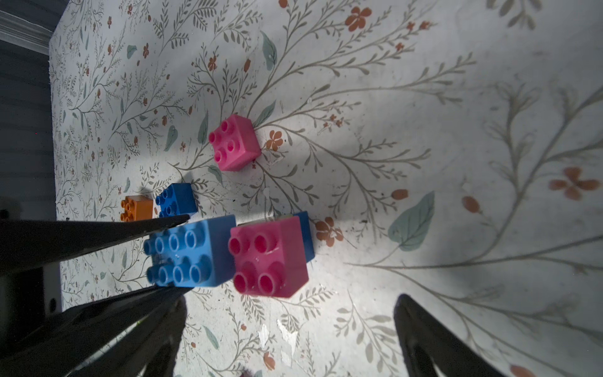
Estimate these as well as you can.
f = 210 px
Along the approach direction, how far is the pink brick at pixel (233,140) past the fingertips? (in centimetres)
Approximately 9.1 centimetres.

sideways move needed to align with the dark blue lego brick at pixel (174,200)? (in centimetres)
11.8 centimetres left.

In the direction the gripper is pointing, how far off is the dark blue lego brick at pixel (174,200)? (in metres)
Approximately 0.116 metres.

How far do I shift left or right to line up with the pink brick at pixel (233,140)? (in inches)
1.8 inches left.

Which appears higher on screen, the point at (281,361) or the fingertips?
The fingertips.

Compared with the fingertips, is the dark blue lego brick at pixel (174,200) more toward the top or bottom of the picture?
Top.

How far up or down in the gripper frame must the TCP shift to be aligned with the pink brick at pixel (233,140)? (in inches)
1.8 inches up.

